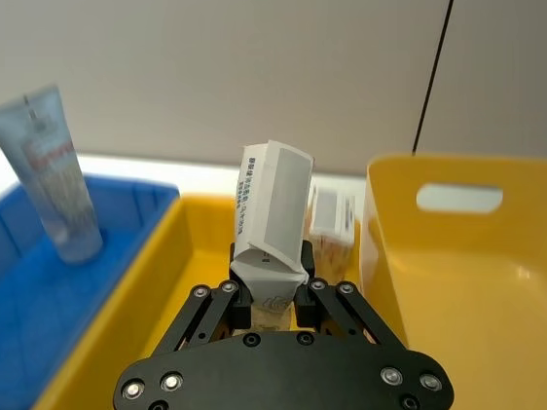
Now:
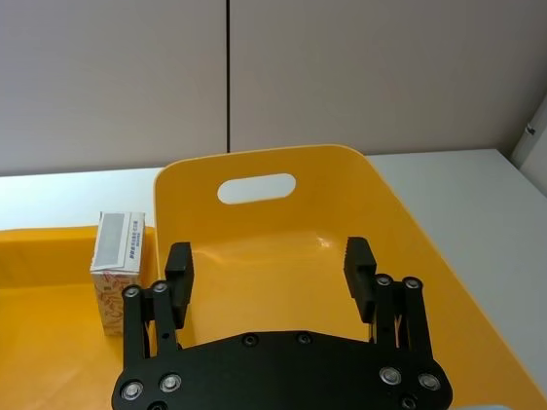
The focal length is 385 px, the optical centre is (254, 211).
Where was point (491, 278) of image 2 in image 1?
out of view
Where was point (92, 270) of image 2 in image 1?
[312, 230]
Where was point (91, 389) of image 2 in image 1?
hidden
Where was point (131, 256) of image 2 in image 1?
[346, 228]
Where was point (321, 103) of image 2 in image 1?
[524, 131]
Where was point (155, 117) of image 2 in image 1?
[345, 127]
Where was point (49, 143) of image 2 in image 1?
[245, 141]
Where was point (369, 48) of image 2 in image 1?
out of view
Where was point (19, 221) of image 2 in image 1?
hidden
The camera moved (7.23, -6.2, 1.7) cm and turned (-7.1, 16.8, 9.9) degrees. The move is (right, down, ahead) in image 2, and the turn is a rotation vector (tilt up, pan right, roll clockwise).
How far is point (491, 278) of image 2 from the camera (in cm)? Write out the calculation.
Same point in image 1: out of view, so can't triangulate
Depth by eye ≈ 41.5 cm
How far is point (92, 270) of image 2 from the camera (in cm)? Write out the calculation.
Same point in image 1: (312, 230)
Lens distortion: small
With the camera's turn undone = (312, 230) rotated by (7.1, -16.8, -9.9) degrees = (197, 182)
Disparity in x = 197 - 92 = 105 px
Pixels from centre = 197 - 254 = -57 px
Depth = (focal length * move right - pixels from centre * move ahead) / disparity = (385 * 7.23 - (-57) * 1.7) / 105 = (2783.55 - (-96.9)) / 105 = 2880.45 / 105 = 27.4 cm
